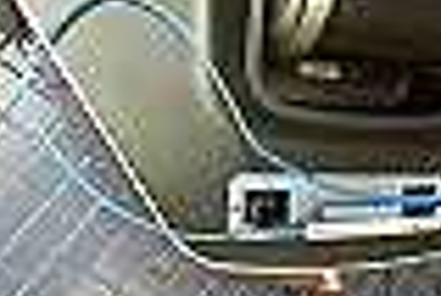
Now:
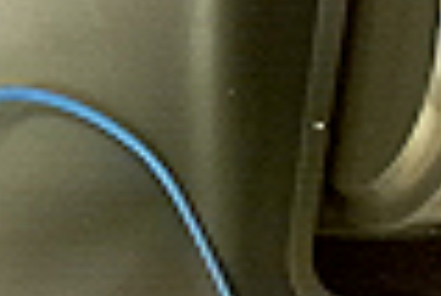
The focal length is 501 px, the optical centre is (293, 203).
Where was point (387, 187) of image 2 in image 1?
[287, 18]
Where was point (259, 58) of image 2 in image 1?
out of view
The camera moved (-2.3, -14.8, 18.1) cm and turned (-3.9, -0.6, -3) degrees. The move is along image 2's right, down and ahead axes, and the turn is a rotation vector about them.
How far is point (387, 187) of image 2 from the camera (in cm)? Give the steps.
In image 1: (287, 18)
Lens distortion: small
Without the rotation = (287, 18) rotated by (3.9, 0.6, 3) degrees = (303, -22)
Parallax in y = -22 - 187 = -209 px
Pixels from centre = -22 - 203 = -225 px
Depth = (focal length × move down - pixels from centre × move ahead) / parallax = (501 × (-14.8) - (-225) × 18.1) / (-209) = (-7414.8 - (-4072.5)) / (-209) = -3342.3 / (-209) = 16.0 cm
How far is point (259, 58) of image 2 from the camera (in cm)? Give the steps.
In image 1: out of view, so can't triangulate
Depth ≈ 18.3 cm
